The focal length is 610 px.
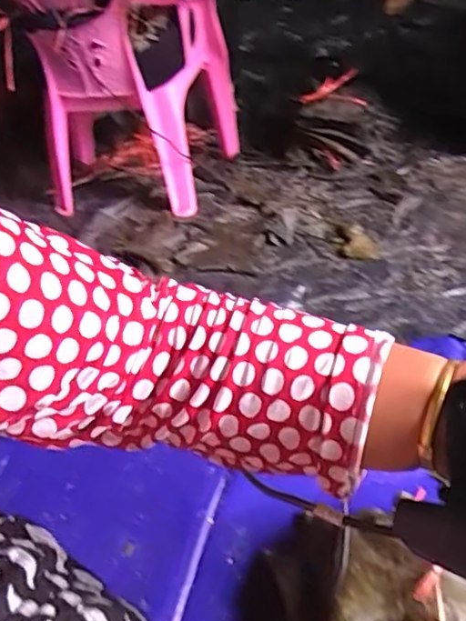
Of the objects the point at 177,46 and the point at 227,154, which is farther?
the point at 227,154

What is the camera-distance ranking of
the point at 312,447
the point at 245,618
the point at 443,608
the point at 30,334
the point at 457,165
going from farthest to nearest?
the point at 457,165
the point at 245,618
the point at 443,608
the point at 312,447
the point at 30,334

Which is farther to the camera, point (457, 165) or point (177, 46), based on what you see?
point (457, 165)

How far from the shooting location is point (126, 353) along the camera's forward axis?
11.79 inches

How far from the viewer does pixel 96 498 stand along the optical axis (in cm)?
92.5

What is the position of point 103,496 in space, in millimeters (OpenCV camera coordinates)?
(-191, 276, 925)

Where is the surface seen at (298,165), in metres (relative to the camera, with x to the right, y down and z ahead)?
(0.174, -0.388, 1.616)

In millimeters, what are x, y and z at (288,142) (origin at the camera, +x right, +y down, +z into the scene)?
(153, -460, 1645)

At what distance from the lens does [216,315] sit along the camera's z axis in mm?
318

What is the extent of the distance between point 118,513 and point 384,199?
3.119ft

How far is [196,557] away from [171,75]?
3.514 ft

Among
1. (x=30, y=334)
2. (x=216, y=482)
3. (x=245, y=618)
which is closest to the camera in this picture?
(x=30, y=334)

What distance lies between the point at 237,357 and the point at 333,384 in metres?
0.049

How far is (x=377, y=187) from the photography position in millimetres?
1489

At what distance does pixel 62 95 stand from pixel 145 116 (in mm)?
220

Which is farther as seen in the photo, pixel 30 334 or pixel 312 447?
pixel 312 447

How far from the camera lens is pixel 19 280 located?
0.821ft

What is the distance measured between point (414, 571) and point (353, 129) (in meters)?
1.170

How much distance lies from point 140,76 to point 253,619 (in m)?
1.098

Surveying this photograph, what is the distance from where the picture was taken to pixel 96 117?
6.054ft

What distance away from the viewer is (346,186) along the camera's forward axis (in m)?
1.512

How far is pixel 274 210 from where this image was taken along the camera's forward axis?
1.434 metres

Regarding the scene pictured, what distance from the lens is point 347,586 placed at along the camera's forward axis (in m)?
0.648
